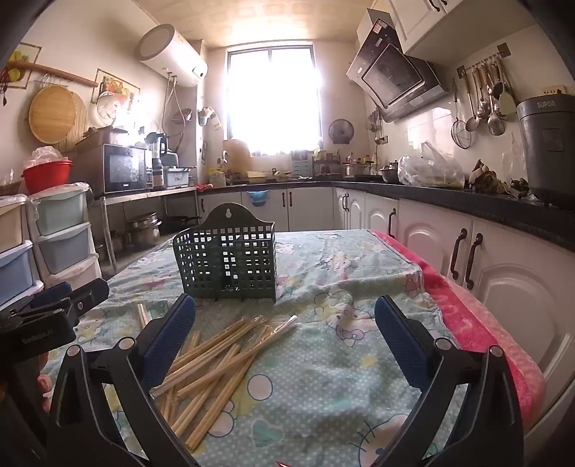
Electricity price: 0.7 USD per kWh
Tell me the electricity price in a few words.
0.7 USD per kWh
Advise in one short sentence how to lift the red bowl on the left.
Grip it by the rim and keep it level so nothing falls out.
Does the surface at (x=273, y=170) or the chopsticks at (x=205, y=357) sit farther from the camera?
The surface at (x=273, y=170).
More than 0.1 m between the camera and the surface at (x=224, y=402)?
Yes.
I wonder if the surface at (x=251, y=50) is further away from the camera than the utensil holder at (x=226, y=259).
Yes.
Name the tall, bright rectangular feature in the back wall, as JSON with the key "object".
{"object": "window"}
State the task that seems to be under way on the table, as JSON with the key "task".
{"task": "putting the wooden sticks into the black basket"}
